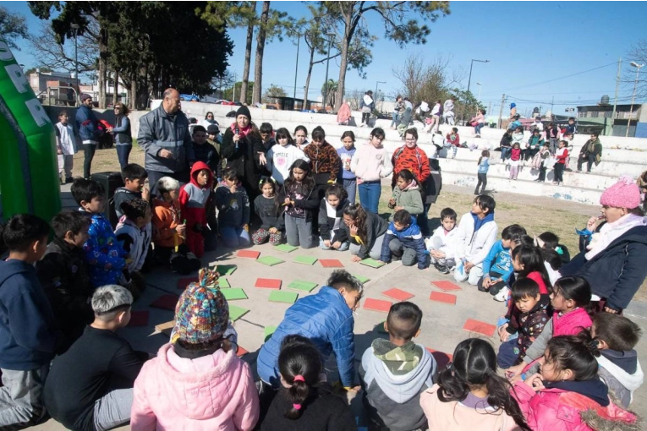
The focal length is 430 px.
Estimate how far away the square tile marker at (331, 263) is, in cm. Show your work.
Edges: (320, 263), (341, 263)
True span parallel to the image plane: about 28.3 cm
Span in the image = 341 - 320 = 21 px
Depth = focal length * true span / span in the image = 430 * 28.3 / 21 = 579.5 cm
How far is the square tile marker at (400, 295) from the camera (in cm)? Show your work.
Edges: (382, 293), (414, 295)
True span parallel to the image plane: about 34.7 cm
Span in the image = sqrt((414 - 382)^2 + (295 - 293)^2) = 32 px
Depth = focal length * true span / span in the image = 430 * 34.7 / 32 = 466.3 cm
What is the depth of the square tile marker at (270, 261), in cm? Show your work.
Edges: (257, 260), (283, 260)
True span parallel to the image plane: about 33.2 cm
Span in the image = 283 - 257 = 26 px
Depth = focal length * true span / span in the image = 430 * 33.2 / 26 = 549.1 cm
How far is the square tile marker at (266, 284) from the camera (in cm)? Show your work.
Edges: (255, 282), (281, 284)
True span parallel to the image plane: about 29.6 cm
Span in the image = sqrt((281 - 255)^2 + (284 - 282)^2) = 26 px
Depth = focal length * true span / span in the image = 430 * 29.6 / 26 = 489.5 cm
